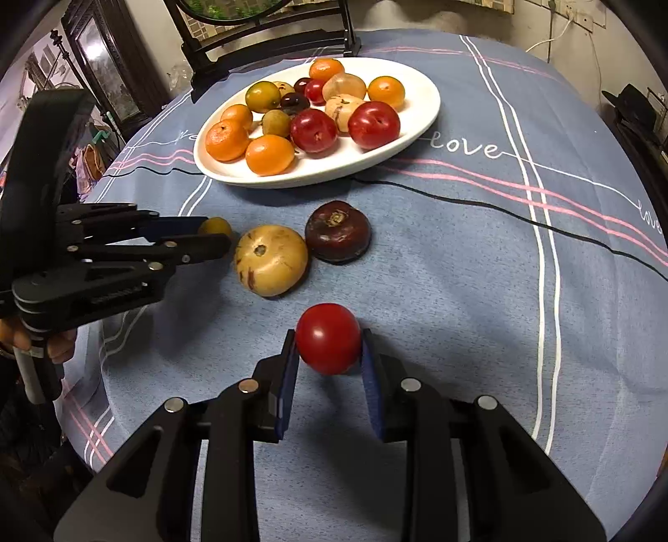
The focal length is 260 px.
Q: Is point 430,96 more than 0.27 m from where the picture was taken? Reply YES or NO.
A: NO
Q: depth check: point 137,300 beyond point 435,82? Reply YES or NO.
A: NO
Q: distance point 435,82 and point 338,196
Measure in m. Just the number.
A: 0.223
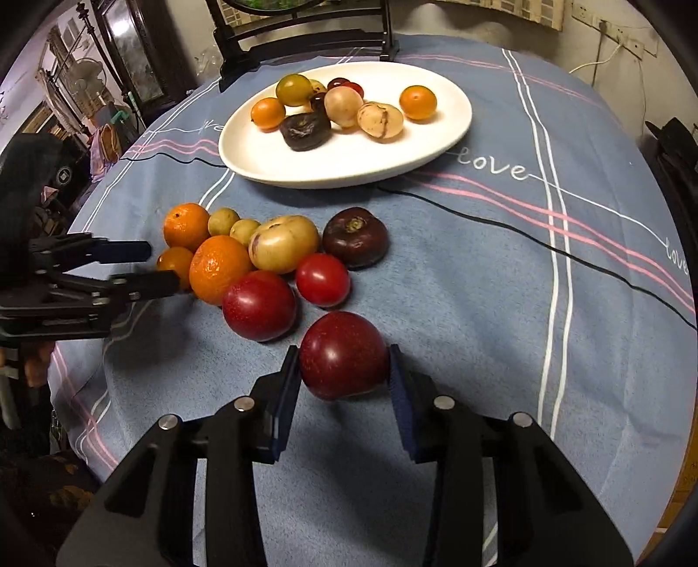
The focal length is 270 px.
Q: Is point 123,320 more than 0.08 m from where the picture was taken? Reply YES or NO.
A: YES
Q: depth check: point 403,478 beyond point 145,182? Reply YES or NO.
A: NO
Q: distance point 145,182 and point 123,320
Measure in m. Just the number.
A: 0.222
